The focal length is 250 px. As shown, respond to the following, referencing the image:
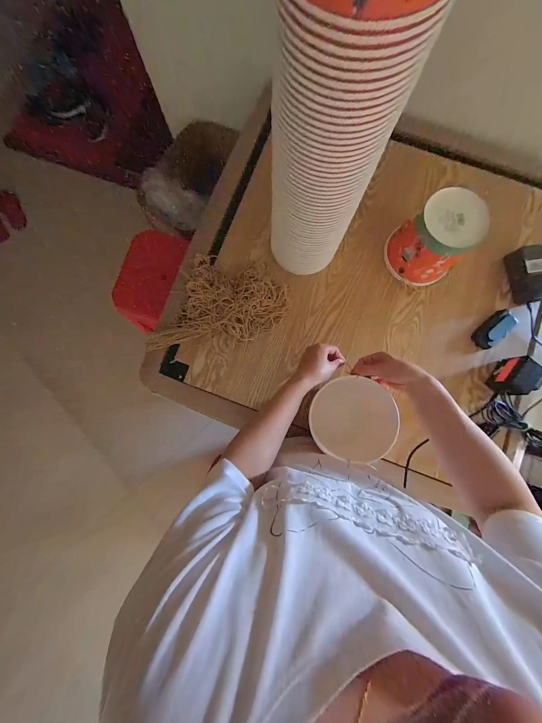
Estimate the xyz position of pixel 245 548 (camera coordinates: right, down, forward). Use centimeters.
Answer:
(-2.3, 16.9, 22.8)

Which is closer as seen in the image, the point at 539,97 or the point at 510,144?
the point at 539,97

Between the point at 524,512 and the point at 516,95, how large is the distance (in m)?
1.373

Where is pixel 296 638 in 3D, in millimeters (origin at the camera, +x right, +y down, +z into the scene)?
(17, 188, 171)

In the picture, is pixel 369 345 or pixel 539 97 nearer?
pixel 369 345

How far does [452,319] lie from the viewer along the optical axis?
2.057ft

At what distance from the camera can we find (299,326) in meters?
0.618

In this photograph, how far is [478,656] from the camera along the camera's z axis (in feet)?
0.571

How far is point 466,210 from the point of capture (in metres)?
0.503

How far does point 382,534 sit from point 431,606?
2.63 inches

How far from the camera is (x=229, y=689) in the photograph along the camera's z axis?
0.490 feet

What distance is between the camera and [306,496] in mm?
291

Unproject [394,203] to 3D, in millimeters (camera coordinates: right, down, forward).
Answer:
(331, -423, 676)

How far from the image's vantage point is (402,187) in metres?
0.668

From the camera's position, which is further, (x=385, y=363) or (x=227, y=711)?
(x=385, y=363)

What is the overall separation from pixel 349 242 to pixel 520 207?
450mm

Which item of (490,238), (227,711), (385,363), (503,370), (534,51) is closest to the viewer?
(227,711)

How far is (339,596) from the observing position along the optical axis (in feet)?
0.659

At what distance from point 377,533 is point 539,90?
1446 millimetres

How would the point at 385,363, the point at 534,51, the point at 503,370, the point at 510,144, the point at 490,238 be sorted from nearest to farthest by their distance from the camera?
1. the point at 385,363
2. the point at 503,370
3. the point at 490,238
4. the point at 534,51
5. the point at 510,144

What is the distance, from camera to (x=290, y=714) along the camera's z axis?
0.459 feet

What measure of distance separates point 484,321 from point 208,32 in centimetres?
93.4

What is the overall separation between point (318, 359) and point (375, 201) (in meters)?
0.510
